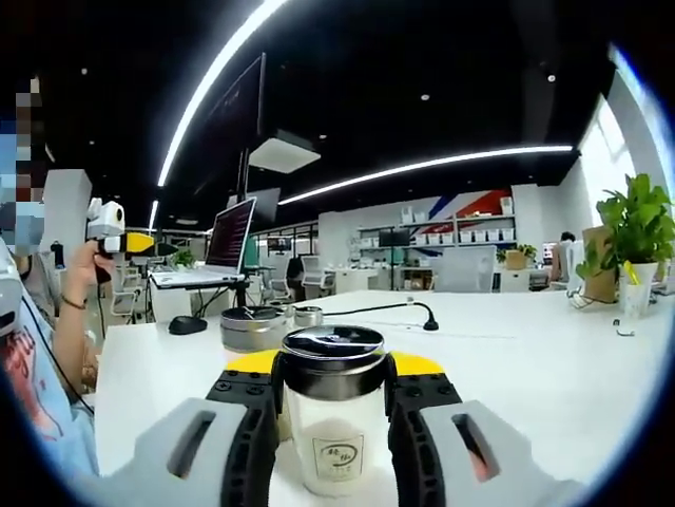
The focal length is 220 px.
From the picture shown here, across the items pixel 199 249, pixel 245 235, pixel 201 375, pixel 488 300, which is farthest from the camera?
pixel 199 249

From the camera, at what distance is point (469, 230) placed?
13.895ft

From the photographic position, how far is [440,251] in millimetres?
4706

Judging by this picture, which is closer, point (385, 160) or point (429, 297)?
point (429, 297)

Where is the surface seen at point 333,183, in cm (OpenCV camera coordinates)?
(-3.2, -142.9, 440.2)

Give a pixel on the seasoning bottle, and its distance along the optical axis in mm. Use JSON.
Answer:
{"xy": [332, 417], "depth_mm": 85}

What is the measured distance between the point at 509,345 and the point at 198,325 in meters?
0.645

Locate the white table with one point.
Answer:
(548,359)

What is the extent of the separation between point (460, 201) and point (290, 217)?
13.900ft

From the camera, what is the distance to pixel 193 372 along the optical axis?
23.7 cm

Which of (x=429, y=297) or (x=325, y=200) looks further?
(x=325, y=200)

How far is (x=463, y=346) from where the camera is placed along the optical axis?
0.327 meters

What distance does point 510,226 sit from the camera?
11.796 ft

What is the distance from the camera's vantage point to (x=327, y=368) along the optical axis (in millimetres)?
81

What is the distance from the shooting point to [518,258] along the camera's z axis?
2.079 meters

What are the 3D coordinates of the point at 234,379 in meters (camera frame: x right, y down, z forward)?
(-0.039, 0.049, 0.070)

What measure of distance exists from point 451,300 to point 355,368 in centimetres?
83.1

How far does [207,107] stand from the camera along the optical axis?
190.9 cm

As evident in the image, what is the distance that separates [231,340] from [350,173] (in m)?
4.479
